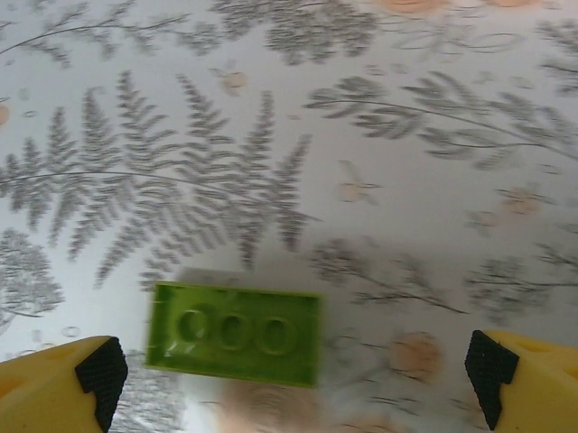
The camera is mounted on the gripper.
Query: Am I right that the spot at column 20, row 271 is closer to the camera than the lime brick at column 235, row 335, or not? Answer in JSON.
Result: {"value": false}
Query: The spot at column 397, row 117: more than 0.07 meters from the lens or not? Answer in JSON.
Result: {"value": true}
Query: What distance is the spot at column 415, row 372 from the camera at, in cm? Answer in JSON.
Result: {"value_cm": 12.6}
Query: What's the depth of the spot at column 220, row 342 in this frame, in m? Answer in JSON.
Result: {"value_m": 0.127}
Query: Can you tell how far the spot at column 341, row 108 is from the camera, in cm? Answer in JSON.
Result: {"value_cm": 14.9}
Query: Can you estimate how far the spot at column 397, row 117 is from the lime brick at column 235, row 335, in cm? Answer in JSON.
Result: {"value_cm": 10.7}
